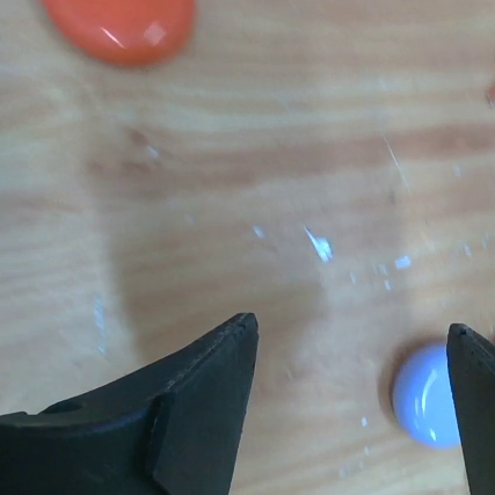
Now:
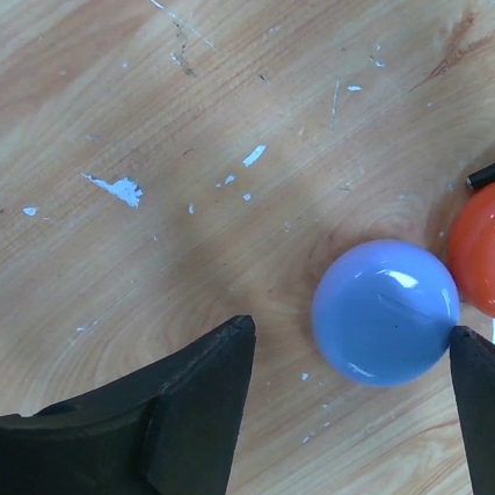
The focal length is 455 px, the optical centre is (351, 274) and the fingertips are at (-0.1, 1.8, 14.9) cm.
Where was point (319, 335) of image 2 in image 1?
[397, 396]
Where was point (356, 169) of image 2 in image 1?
[450, 297]
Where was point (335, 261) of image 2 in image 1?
[419, 349]
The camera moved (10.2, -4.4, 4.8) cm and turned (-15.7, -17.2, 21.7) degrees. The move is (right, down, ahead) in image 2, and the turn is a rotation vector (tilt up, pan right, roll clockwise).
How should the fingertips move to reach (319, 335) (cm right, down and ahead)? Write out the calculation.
In image 1: (397, 396)
Lens distortion: small
With the camera's turn undone = (397, 396) rotated by (15.7, 17.2, -21.7) degrees = (560, 222)
Shift in x = 560 - 319 = 241 px
Pixels from centre = 560 - 351 = 209 px
Depth = (focal length * move right - pixels from centre * move ahead) / shift = (455 * 10.2 - 209 * 4.8) / 241 = (4641 - 1003.2) / 241 = 3637.8 / 241 = 15.1 cm
Right of the camera = (x - centre x) * depth / focal length = (319 - 351) * 15.1 / 455 = -1.1 cm
Down from the camera = (y - centre y) * depth / focal length = (335 - 274) * 15.1 / 455 = 2.0 cm
Offset = (right, down, depth) - fingertips = (-1.1, 2.0, 15.1) - (-0.1, 1.8, 14.9) = (-1.0, 0.2, 0.2) cm
Between the fingers? yes
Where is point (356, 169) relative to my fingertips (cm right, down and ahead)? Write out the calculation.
In image 1: (450, 297)
Lens distortion: small
With the camera's turn undone = (450, 297) rotated by (15.7, 17.2, -21.7) degrees = (589, 94)
Shift in x = 589 - 356 = 233 px
Pixels from centre = 589 - 351 = 238 px
Depth = (focal length * move right - pixels from centre * move ahead) / shift = (455 * 10.2 - 238 * 4.8) / 233 = (4641 - 1142.4) / 233 = 3498.6 / 233 = 15.0 cm
Right of the camera = (x - centre x) * depth / focal length = (356 - 351) * 15.0 / 455 = 0.2 cm
Down from the camera = (y - centre y) * depth / focal length = (169 - 274) * 15.0 / 455 = -3.5 cm
Offset = (right, down, depth) - fingertips = (0.2, -3.5, 15.0) - (-0.1, 1.8, 14.9) = (0.3, -5.3, 0.1) cm
Between the fingers? no
